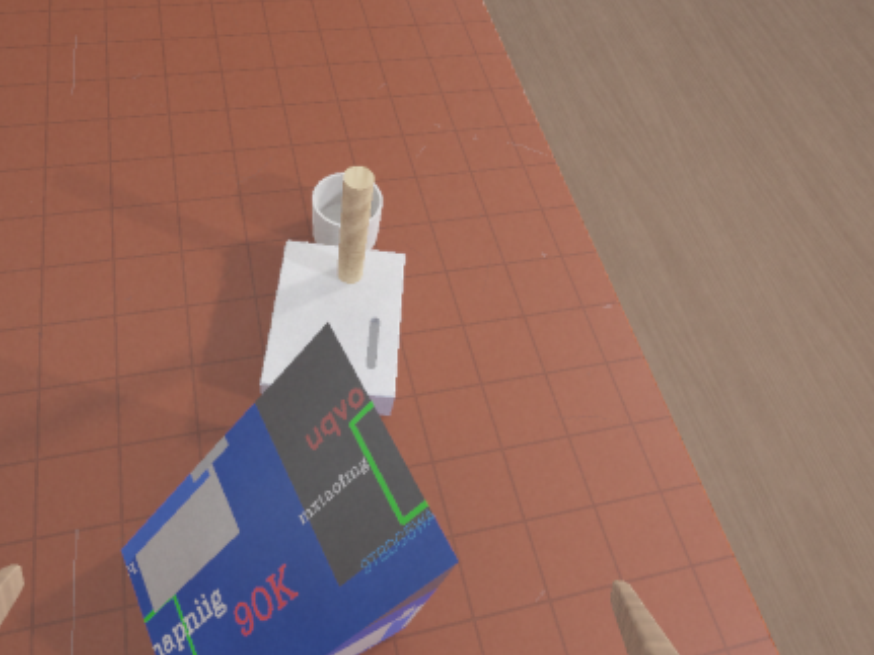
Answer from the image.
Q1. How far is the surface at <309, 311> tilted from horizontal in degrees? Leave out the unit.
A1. 0

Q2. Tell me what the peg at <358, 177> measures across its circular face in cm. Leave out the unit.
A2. 1.1

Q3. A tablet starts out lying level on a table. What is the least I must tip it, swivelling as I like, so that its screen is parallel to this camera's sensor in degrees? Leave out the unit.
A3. 31

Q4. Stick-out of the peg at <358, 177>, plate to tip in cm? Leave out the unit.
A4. 5.9

